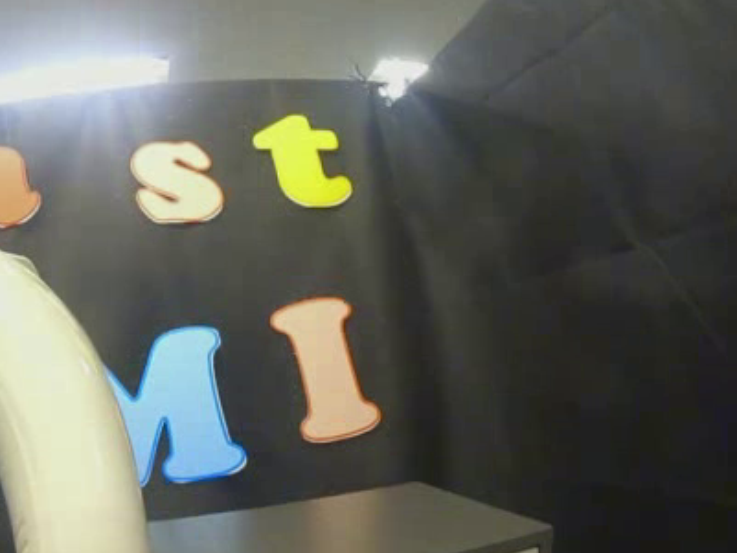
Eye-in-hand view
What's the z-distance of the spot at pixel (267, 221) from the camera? By my estimate, the spot at pixel (267, 221) is 1.19 meters from the camera.
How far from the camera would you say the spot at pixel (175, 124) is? Seen from the camera, the spot at pixel (175, 124) lies at a depth of 1.27 meters.
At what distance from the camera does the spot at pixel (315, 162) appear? In this image, the depth of the spot at pixel (315, 162) is roughly 1.29 meters.
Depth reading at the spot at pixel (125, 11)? In this image, the depth of the spot at pixel (125, 11) is roughly 2.47 meters.
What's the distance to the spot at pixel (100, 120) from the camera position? The distance between the lens and the spot at pixel (100, 120) is 1.23 meters.
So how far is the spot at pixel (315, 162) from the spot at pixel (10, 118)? Measured point to point, the spot at pixel (315, 162) and the spot at pixel (10, 118) are 0.69 meters apart.
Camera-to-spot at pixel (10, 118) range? From where the picture was taken, the spot at pixel (10, 118) is about 1.19 meters away.
